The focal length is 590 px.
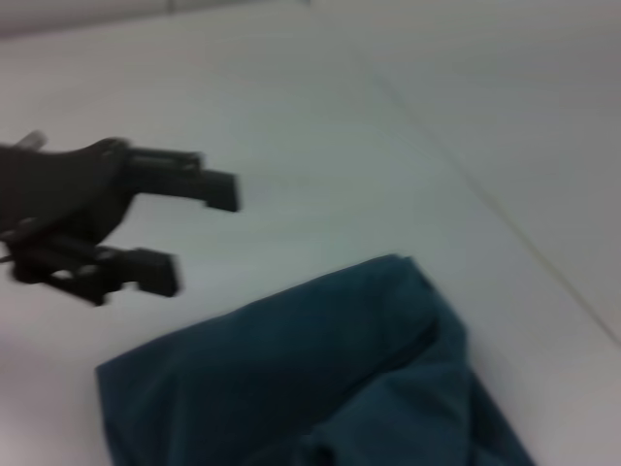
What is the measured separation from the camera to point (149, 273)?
0.302 m

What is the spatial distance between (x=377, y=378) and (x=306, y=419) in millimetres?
54

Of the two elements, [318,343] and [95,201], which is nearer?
[95,201]

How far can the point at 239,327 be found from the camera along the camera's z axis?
42.4cm

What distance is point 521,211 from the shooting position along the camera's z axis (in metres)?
0.531

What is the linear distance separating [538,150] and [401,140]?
0.445ft

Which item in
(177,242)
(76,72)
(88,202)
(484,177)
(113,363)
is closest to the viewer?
(88,202)

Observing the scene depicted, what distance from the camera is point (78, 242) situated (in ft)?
0.973

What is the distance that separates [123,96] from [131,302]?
0.273 metres

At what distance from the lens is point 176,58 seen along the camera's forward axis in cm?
68.1

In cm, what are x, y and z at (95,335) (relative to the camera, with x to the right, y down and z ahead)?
(-16.0, 7.3, 42.9)

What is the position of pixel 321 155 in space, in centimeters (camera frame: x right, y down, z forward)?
(0.5, -7.7, 57.4)

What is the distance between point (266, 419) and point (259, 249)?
152 millimetres

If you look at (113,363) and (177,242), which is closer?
(113,363)

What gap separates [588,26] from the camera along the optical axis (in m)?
0.768

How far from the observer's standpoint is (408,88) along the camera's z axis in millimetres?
656

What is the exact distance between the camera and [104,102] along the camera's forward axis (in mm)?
619

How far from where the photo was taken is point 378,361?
0.412 meters

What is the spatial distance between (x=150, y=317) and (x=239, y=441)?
0.397ft

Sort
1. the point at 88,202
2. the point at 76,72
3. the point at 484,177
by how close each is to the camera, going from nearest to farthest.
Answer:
1. the point at 88,202
2. the point at 484,177
3. the point at 76,72

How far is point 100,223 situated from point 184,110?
1.082ft

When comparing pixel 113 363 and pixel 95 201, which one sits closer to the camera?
pixel 95 201

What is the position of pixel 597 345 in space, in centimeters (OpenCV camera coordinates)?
(20.9, 8.2, 44.1)
